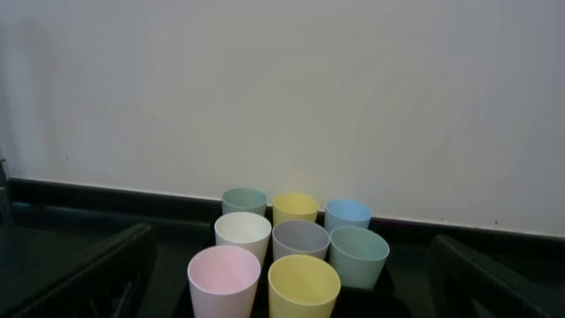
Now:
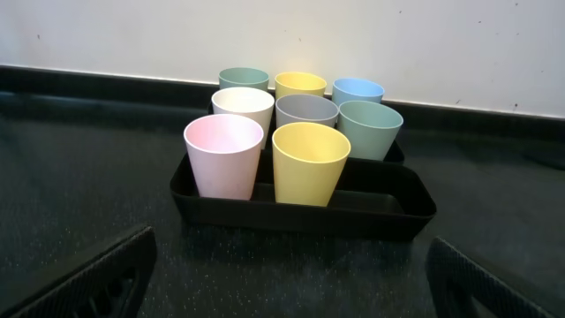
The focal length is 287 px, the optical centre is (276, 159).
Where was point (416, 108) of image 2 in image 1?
[403, 224]
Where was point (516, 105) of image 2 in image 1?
[496, 222]
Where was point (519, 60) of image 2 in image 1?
[489, 185]
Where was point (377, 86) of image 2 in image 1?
[365, 210]
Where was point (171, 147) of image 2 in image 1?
[172, 266]
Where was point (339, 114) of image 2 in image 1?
[330, 244]
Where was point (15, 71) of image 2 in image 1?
[37, 185]
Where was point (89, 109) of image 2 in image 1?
[98, 221]
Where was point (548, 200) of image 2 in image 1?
out of view
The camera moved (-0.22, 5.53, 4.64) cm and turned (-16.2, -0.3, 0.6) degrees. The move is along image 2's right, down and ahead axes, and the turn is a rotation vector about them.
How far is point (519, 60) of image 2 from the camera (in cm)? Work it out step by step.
Match in image 1: (489, 185)
Lens distortion: small
Without the rotation = (489, 185) rotated by (16.2, 0.3, -0.6) degrees = (495, 101)
Parallax in y = 101 - 60 = 41 px
Pixels from centre = 101 - 159 = -58 px
Depth = (focal length * move down - pixels from centre * move ahead) / parallax = (287 * 5.53 - (-58) * 4.64) / 41 = (1587.11 - (-269.12)) / 41 = 1856.23 / 41 = 45.3 cm
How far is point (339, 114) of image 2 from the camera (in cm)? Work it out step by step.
Match in image 1: (330, 244)
Lens distortion: small
Without the rotation = (330, 244) rotated by (16.2, 0.3, -0.6) degrees = (330, 160)
Parallax in y = 160 - 114 = 46 px
Pixels from centre = 160 - 159 = 1 px
Depth = (focal length * move down - pixels from centre * move ahead) / parallax = (287 * 5.53 - 1 * 4.64) / 46 = (1587.11 - 4.64) / 46 = 1582.47 / 46 = 34.4 cm
